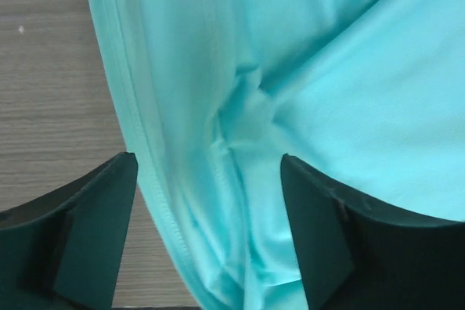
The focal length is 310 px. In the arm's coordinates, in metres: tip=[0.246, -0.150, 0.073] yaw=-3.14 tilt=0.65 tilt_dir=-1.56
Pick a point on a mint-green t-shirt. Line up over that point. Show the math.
Mint-green t-shirt: at (300, 91)
Where the gripper would land: (209, 139)
Gap right in the image ≈ 0.055 m
Gap up in the image ≈ 0.029 m
Image right, in the arm's axes = (cos(yaw), sin(yaw)) = (cos(-3.14), sin(-3.14)) = (-1.000, -0.002)
Image up, in the arm's axes = (-sin(yaw), cos(yaw)) = (0.002, -1.000)
Move = gap right × image right + gap up × image up = 0.055 × (-1.000, -0.002) + 0.029 × (0.002, -1.000) = (-0.055, -0.029) m
New position = tip + move = (0.246, -0.150) + (-0.055, -0.029) = (0.191, -0.179) m
Length of the move = √((-0.055)² + (-0.029)²) = 0.062 m
Already lined up (within 0.02 m)? 0.062 ≥ 0.02, so no
